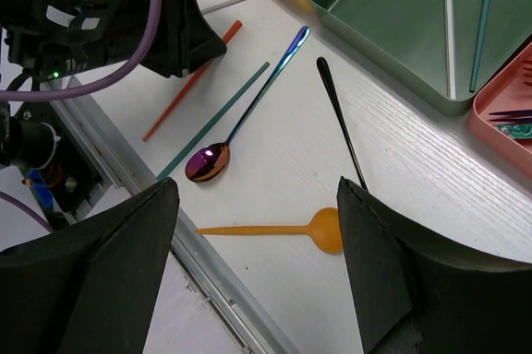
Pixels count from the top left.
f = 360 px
gripper pushed 4.4 inches where it points... still short of the teal tray chopstick at pixel (189,147)? yes
Sideways distance, fingertips to the teal tray chopstick at pixel (189,147)? left by 3.6 inches
In which direction and by how much should the end effector translate sideways to align with the purple iridescent metal spoon at pixel (210,161)? left by 2.4 inches
How far is the purple iridescent metal spoon at pixel (210,161) in front of your fingers, counting only the gripper's forward direction? 5.8 inches
